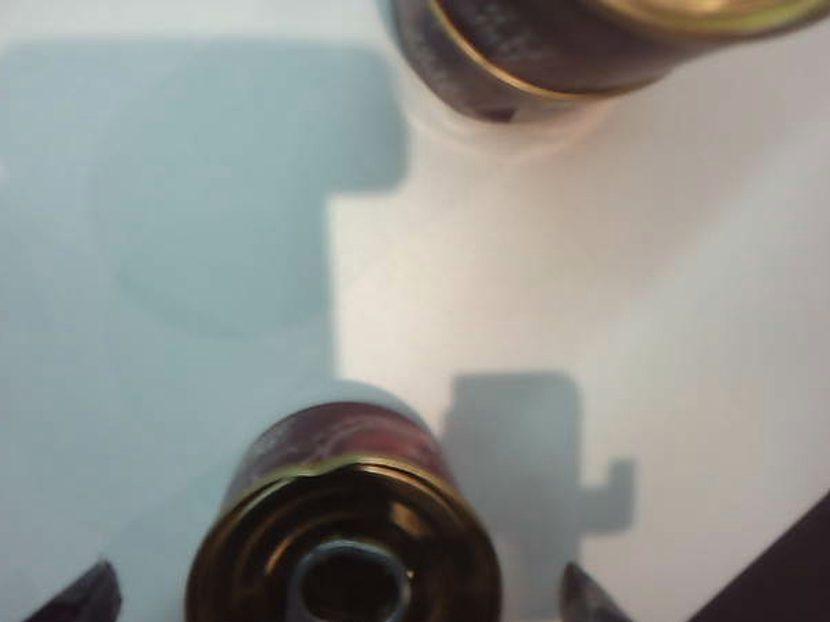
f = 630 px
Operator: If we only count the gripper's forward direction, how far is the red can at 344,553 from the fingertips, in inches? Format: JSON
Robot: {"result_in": 0.4}
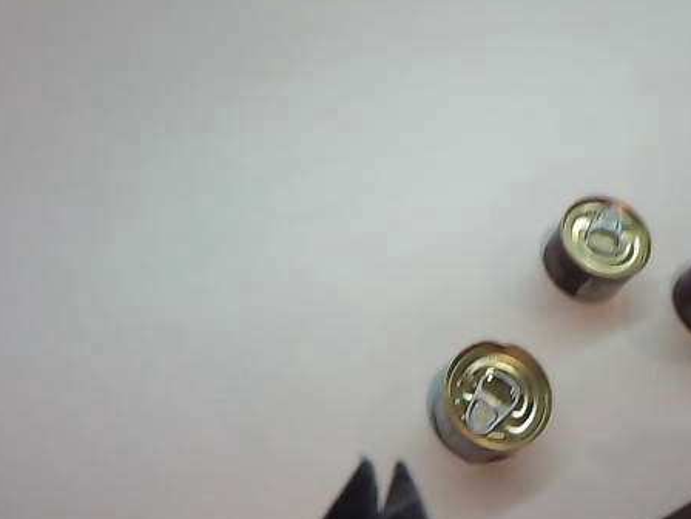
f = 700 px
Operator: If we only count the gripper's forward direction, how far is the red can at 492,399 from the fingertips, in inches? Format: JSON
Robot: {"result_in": 7.4}
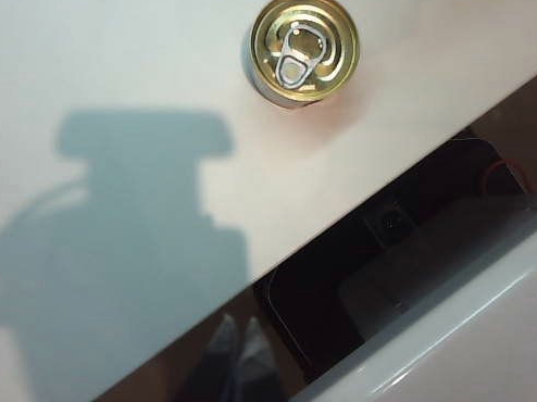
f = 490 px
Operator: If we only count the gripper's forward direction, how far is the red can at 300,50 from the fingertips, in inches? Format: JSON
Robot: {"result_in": 6.7}
